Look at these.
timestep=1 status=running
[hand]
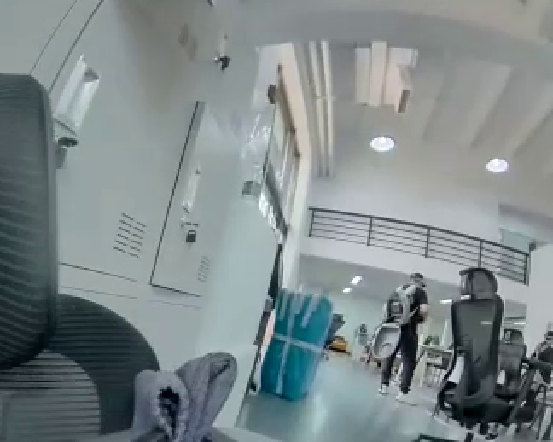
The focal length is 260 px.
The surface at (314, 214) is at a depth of 752 cm.
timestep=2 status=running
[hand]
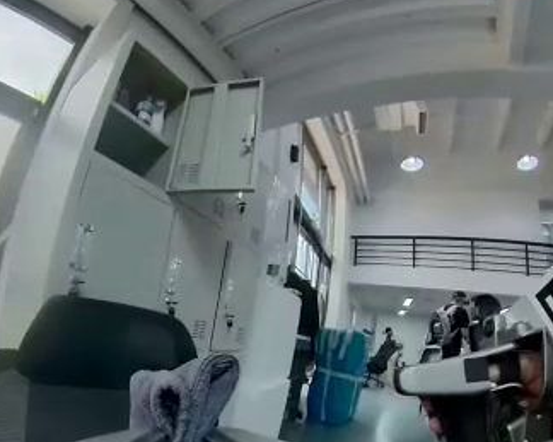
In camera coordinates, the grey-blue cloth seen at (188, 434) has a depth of 7 cm.
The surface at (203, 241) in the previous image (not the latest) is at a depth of 66 cm.
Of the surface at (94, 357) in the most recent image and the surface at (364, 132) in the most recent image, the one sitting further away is the surface at (364, 132) in the most recent image.
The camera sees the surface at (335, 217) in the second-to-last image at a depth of 742 cm.
